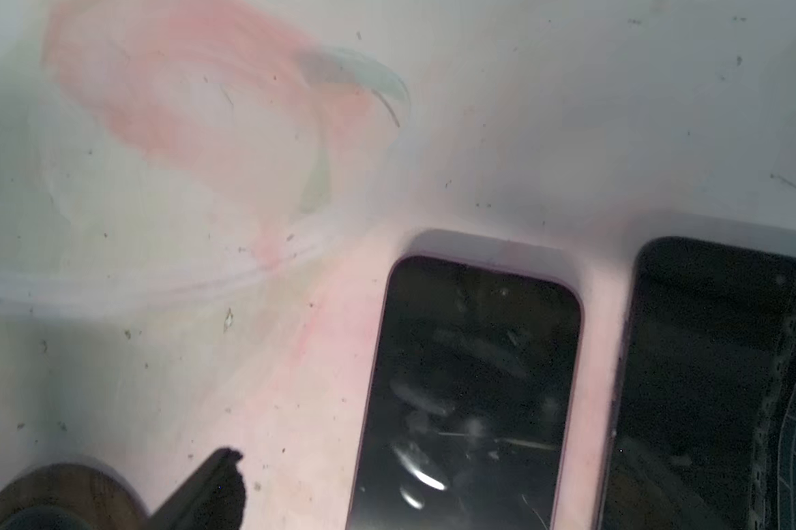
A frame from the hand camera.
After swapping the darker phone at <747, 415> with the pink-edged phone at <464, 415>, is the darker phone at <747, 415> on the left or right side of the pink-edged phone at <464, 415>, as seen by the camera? left
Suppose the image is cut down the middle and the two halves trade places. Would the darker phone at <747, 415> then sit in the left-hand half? yes
